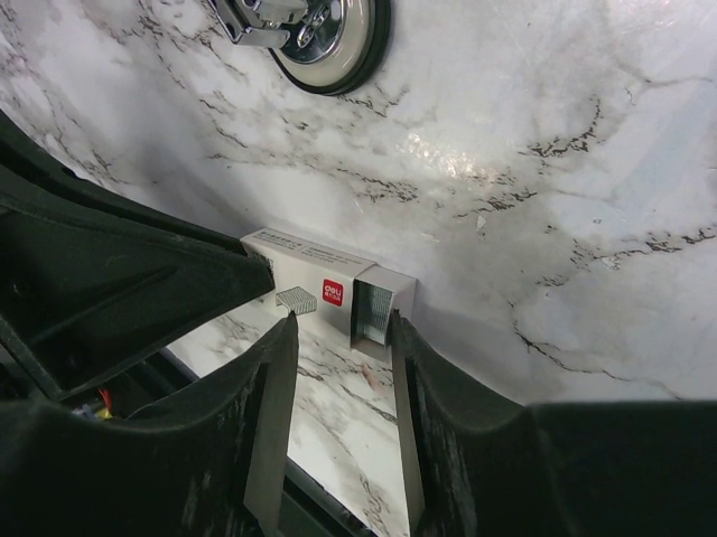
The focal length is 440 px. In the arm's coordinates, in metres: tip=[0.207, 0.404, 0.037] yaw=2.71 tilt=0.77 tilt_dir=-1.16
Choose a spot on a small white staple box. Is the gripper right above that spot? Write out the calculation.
Small white staple box: at (319, 285)
Going straight down, the gripper lands at: (351, 323)
Gap right in the image ≈ -0.014 m
Gap up in the image ≈ 0.011 m
Image right, in the arm's axes = (cos(yaw), sin(yaw)) = (cos(2.71), sin(2.71)) = (-0.908, 0.418)
Image up, in the arm's axes = (-sin(yaw), cos(yaw)) = (-0.418, -0.908)
Move = gap right · image right + gap up · image up = -0.014 · (-0.908, 0.418) + 0.011 · (-0.418, -0.908) = (0.008, -0.016) m
Target = tip + move = (0.207, 0.404) + (0.008, -0.016) = (0.215, 0.388) m
Length of the move = √(0.008² + (-0.016)²) = 0.018 m
Lined up (within 0.02 m)? 0.018 < 0.02, so yes
